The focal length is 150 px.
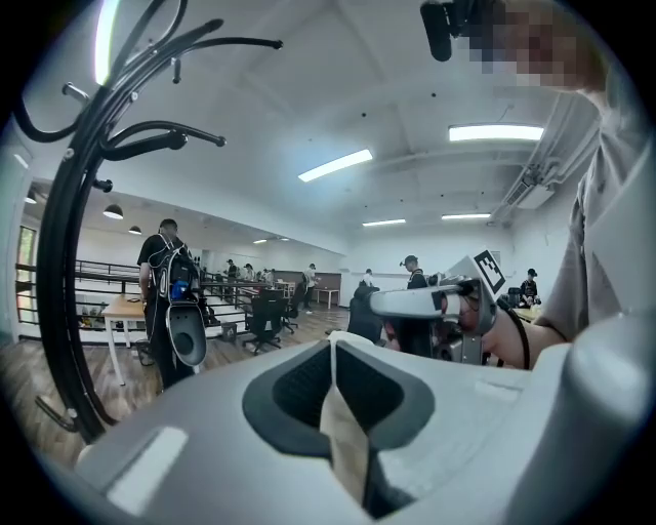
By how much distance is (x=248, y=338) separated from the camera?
7.799 ft

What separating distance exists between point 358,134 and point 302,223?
2.432 metres

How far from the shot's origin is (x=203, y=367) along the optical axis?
4.402ft

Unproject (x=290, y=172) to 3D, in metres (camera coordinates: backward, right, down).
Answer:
(-3.109, -0.872, -2.068)

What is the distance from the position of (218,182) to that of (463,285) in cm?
331.8

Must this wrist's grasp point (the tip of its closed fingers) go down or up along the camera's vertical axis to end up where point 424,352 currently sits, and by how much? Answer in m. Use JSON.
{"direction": "down", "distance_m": 0.050}

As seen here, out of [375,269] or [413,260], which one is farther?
[375,269]

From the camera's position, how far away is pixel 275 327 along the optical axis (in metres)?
2.077

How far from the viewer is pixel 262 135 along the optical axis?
211.7 centimetres

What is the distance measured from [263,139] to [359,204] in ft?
9.360

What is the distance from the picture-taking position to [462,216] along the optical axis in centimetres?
280.7

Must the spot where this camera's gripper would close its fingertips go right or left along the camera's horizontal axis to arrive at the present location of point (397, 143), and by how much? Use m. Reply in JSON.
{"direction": "right", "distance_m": 1.144}

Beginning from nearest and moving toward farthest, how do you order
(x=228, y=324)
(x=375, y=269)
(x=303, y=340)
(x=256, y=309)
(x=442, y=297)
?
(x=442, y=297) → (x=256, y=309) → (x=228, y=324) → (x=303, y=340) → (x=375, y=269)

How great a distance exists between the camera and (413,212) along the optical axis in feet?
13.041

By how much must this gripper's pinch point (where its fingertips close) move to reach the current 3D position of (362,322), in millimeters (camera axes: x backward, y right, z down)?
(-1651, 384, 637)

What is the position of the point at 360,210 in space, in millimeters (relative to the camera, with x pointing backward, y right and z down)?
(-4490, 932, -1646)

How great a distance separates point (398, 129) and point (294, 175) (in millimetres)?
2319

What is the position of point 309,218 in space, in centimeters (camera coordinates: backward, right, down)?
(-413.7, -56.5, -127.0)

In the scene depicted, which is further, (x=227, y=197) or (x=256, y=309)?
(x=227, y=197)

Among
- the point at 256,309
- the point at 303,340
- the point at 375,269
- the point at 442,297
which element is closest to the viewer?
the point at 442,297

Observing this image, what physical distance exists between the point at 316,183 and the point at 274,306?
2876 millimetres

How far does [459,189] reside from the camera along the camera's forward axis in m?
2.697

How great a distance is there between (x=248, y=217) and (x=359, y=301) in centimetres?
251.5

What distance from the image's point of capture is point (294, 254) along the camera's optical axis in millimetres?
5725

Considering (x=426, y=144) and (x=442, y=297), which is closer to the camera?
(x=442, y=297)

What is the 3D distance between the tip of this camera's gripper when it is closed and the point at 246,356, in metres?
2.445

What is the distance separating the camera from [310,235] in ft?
13.584
